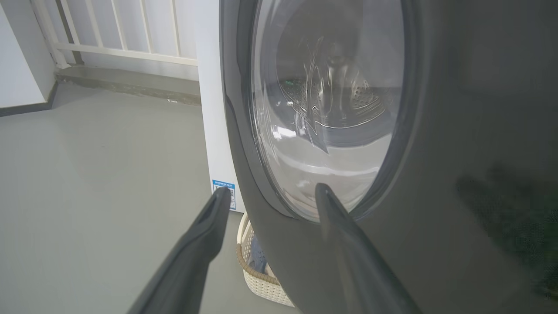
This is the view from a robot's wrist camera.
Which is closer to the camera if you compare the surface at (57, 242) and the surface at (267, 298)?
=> The surface at (267, 298)
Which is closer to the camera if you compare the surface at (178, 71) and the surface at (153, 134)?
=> The surface at (153, 134)
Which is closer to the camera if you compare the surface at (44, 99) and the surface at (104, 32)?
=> The surface at (44, 99)
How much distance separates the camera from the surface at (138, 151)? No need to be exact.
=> 86 centimetres
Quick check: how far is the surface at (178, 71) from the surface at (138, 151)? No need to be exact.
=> 74 centimetres
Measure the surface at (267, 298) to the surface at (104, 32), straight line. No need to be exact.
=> 157 centimetres
